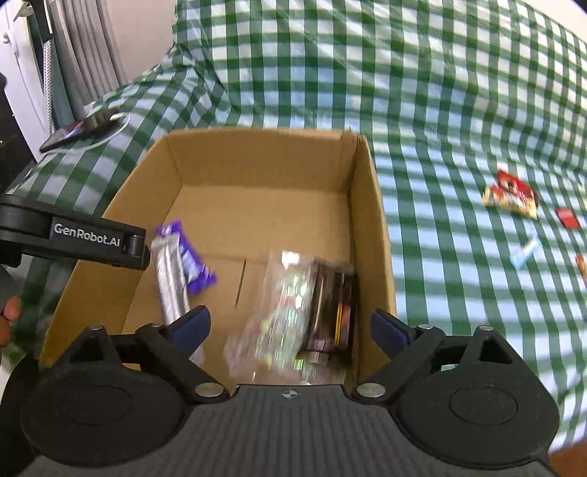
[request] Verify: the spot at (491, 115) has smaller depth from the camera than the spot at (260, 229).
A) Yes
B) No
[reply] B
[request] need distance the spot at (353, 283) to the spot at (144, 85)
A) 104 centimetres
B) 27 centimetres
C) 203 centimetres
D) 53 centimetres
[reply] D
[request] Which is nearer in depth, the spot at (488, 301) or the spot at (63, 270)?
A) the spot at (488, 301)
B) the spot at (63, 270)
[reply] B
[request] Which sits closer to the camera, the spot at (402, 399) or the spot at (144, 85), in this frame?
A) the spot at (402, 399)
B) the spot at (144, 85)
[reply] A
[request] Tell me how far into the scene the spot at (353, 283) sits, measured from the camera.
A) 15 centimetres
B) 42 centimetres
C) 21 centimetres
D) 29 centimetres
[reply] D
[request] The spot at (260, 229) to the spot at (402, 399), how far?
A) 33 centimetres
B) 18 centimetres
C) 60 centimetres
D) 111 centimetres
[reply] A
